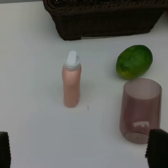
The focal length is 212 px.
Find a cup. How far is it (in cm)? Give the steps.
Position in the image: (140, 110)
Edges: (138, 143), (144, 78)
Span in the image = sqrt((144 - 138)^2 + (143 - 78)^2) = 65 px
Real span ≈ 11.0 cm
Distance from the camera = focal length * real span / span in the image = 212 * 11.0 / 65 = 35.9 cm
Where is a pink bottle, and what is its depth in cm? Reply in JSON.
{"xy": [71, 82], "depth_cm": 34.7}
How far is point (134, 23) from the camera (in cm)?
49.8
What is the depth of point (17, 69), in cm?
47.9
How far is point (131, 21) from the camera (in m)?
0.490
